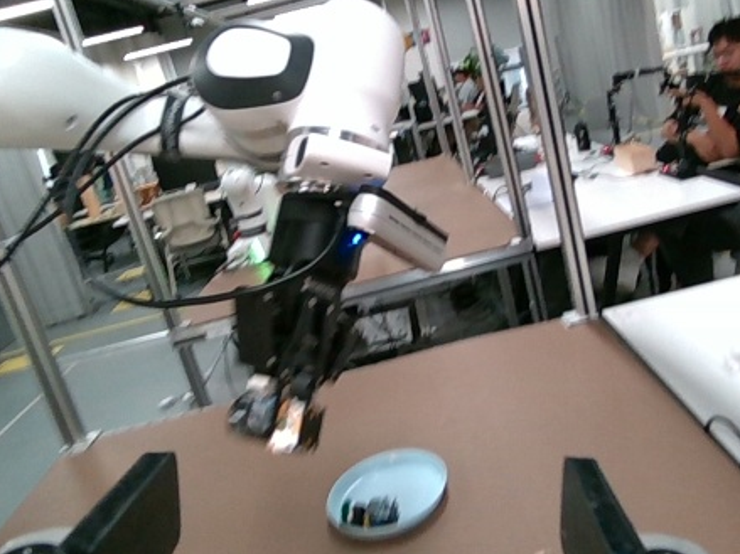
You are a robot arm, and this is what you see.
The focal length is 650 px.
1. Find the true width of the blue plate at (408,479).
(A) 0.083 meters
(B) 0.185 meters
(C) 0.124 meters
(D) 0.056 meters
B
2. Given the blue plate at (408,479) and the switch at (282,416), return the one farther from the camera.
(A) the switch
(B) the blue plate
B
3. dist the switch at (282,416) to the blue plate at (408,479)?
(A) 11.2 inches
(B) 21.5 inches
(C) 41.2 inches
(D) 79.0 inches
B
